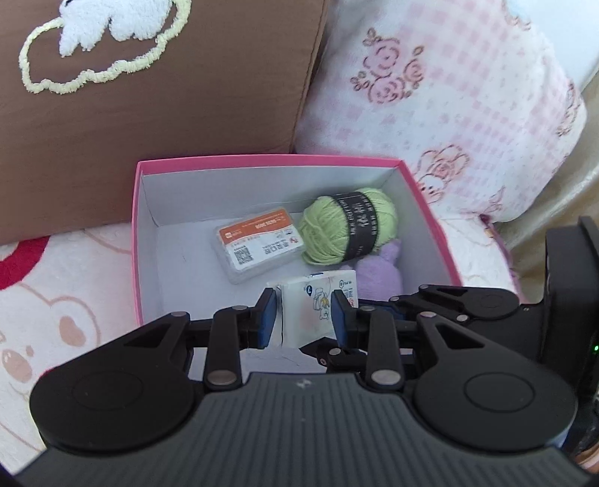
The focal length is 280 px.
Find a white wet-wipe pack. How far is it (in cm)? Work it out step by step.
Location: (318, 311)
Edge pixels: (314, 274), (320, 337)
Apparent span = √((320 - 314)² + (337 - 274)²) = 63 px
True span ≈ 3.8 cm
Depth = focal length · true span / apparent span = 280 · 3.8 / 63 = 16.9 cm
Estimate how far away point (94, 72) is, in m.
0.14
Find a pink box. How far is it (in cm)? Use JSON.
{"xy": [137, 239], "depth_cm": 17.9}
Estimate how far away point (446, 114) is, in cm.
28.3
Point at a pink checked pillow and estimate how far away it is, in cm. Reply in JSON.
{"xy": [442, 82], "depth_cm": 24.6}
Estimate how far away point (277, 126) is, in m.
0.25
